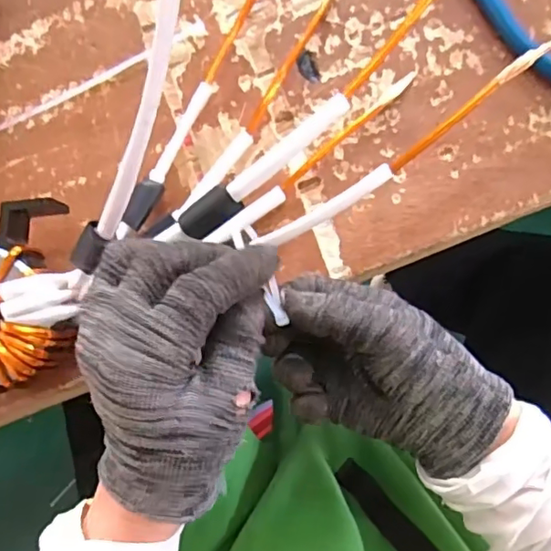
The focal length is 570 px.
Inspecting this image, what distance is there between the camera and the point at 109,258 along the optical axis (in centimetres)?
26.0

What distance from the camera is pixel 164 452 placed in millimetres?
234

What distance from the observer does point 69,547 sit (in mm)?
260

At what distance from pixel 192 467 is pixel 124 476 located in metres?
0.033

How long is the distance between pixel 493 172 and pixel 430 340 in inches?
4.99

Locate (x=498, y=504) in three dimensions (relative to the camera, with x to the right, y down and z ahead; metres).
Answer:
(0.111, 0.115, 0.268)

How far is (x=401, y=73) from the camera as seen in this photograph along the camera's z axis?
0.362m

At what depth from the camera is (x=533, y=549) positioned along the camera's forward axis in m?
0.278

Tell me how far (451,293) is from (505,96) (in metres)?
0.400

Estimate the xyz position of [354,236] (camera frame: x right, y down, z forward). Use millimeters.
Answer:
(48, -21, 349)

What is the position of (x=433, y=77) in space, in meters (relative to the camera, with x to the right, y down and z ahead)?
(0.094, -0.114, 0.359)

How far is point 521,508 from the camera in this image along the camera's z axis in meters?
0.268

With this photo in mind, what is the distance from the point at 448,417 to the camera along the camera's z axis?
27.4 centimetres

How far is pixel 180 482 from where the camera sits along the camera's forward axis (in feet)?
0.790

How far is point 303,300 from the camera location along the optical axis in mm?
284

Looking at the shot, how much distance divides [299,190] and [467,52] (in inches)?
4.99

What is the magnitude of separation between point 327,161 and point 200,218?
0.103 metres
